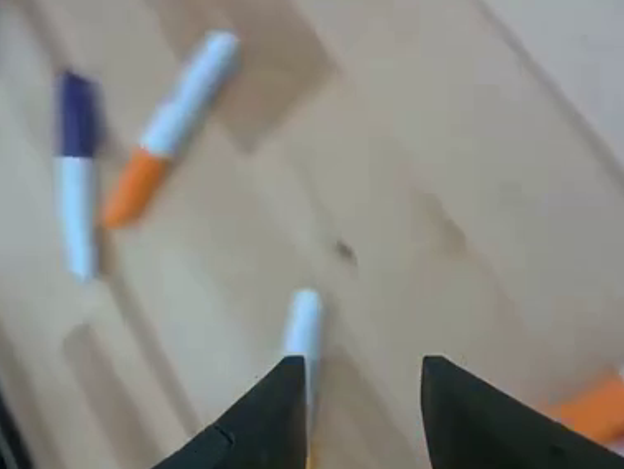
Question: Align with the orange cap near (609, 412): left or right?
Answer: Right, as far as I can tell.

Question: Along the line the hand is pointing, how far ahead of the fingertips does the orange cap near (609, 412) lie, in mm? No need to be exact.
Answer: 17 mm forward.

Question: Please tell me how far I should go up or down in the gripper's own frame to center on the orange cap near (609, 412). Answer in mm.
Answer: It's 21 mm down in the gripper's frame.

